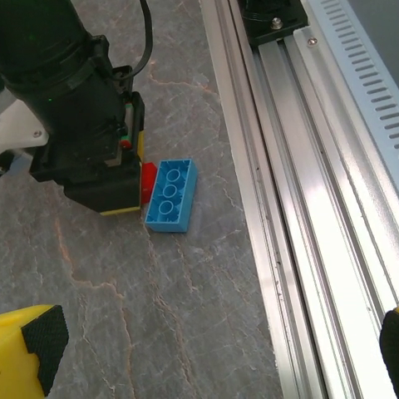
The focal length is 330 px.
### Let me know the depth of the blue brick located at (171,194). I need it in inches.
Close to 11.7in.

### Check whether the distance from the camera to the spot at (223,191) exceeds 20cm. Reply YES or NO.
YES.

